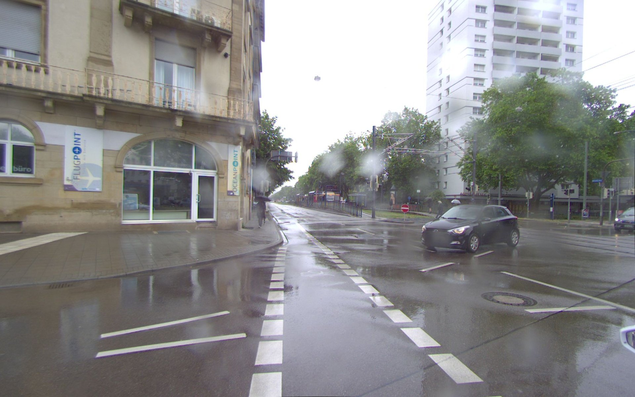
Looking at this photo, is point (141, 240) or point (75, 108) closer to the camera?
point (75, 108)

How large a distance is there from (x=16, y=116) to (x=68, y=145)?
5.16 feet

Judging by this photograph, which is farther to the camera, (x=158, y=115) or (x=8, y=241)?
(x=158, y=115)

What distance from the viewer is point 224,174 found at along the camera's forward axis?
14.6m

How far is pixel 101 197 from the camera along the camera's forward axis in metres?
12.1

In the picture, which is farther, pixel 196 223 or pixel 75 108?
pixel 196 223

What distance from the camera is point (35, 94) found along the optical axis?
10.8 m

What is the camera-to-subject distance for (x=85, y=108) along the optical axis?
11.7 meters

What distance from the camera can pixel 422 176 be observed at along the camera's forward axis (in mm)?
71523

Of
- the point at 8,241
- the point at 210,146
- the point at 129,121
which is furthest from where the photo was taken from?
the point at 210,146

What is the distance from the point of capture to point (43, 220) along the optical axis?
11.2 meters

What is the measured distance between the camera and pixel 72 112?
37.8 feet

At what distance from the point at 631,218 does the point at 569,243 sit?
12538mm

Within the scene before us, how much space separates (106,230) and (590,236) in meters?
19.6

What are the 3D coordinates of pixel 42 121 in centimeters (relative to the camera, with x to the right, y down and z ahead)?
(-947, -259, 1111)

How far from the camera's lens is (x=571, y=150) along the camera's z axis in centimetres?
4260

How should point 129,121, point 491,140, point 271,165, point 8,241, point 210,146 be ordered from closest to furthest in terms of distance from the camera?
1. point 8,241
2. point 129,121
3. point 210,146
4. point 271,165
5. point 491,140

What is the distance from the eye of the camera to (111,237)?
484 inches

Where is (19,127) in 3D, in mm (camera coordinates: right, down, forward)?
(-10106, -2383, 10965)

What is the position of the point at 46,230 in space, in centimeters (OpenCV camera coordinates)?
(-944, 97, 1122)

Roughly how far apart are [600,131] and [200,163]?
170 feet

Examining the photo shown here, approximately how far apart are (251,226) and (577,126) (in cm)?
4367

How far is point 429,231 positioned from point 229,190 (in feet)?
28.9
